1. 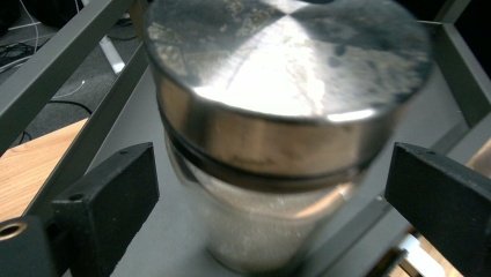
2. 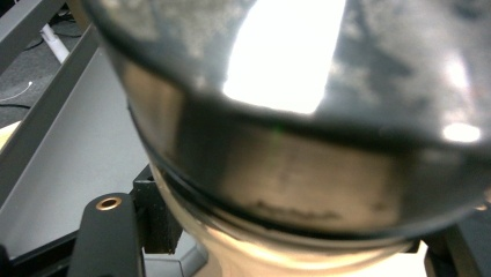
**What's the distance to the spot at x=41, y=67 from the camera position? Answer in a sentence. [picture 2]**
The spot at x=41, y=67 has a depth from the camera of 1477 mm.

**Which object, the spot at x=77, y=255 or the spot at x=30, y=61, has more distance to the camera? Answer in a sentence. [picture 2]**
Between the spot at x=77, y=255 and the spot at x=30, y=61, the object deeper in the scene is the spot at x=30, y=61.

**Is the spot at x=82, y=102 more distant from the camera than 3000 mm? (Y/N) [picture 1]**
N

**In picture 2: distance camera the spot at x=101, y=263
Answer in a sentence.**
The spot at x=101, y=263 has a depth from the camera of 51 mm.

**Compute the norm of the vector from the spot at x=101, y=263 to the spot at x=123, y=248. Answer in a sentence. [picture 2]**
Between the spot at x=101, y=263 and the spot at x=123, y=248, the distance is 5 mm.

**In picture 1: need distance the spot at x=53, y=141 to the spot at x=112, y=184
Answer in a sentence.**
The direct distance between the spot at x=53, y=141 and the spot at x=112, y=184 works out to 397 mm.

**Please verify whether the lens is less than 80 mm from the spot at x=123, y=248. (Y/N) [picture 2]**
Y

